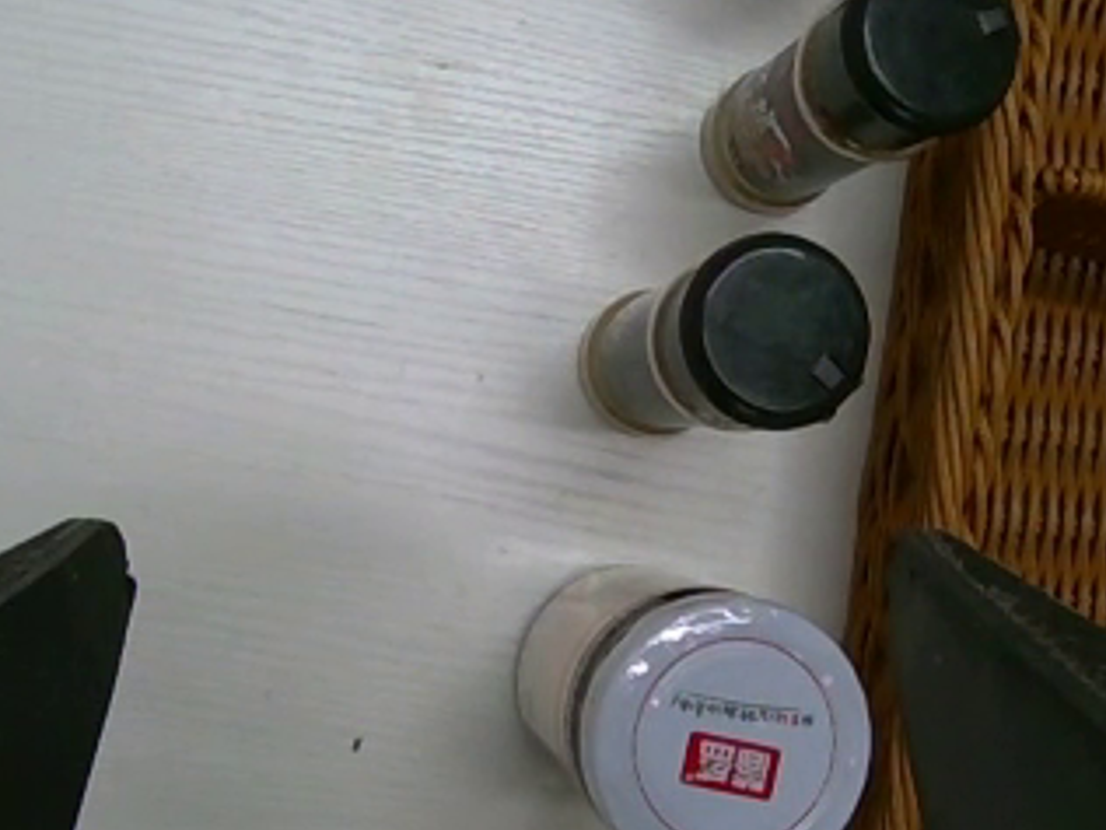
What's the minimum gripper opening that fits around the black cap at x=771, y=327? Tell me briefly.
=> Probably around 3.9 cm.
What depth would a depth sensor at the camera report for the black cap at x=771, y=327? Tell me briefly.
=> Depth: 27.8 cm.
